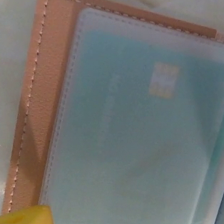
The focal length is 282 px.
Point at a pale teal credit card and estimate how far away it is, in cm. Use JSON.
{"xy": [145, 139], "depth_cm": 9.5}
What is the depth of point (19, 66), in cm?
9.5
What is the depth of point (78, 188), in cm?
9.6
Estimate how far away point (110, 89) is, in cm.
9.2
